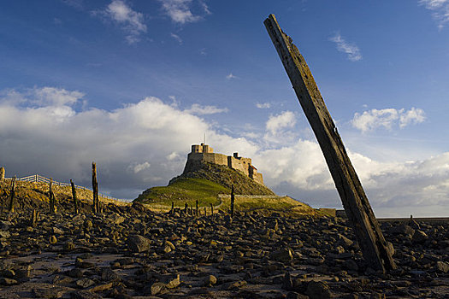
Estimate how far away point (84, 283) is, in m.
4.762
